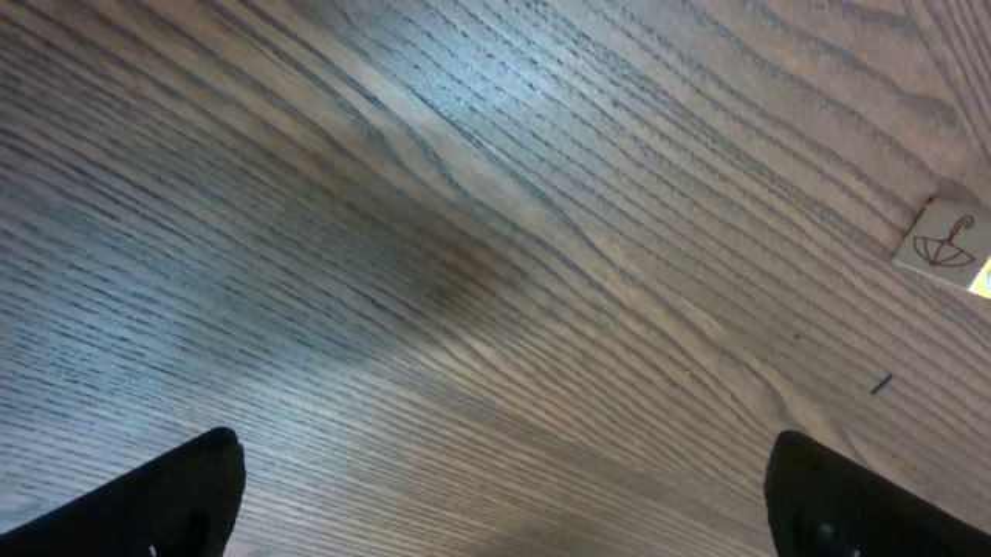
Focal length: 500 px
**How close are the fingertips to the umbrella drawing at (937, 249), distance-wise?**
214 mm

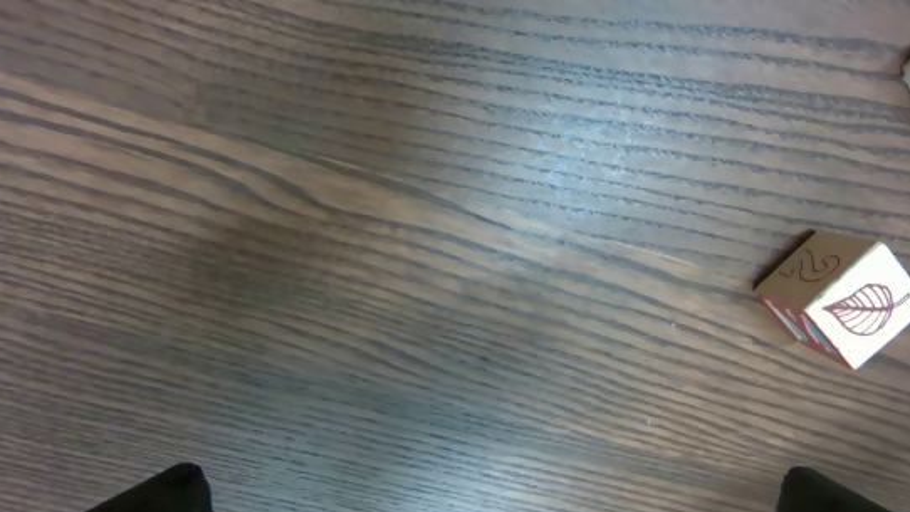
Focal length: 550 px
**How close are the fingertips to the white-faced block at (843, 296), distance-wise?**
134 mm

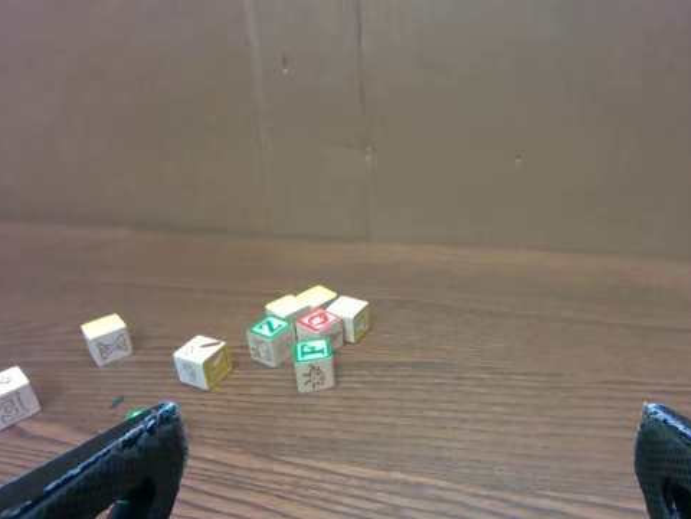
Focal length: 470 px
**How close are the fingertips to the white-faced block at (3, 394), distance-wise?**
391 mm

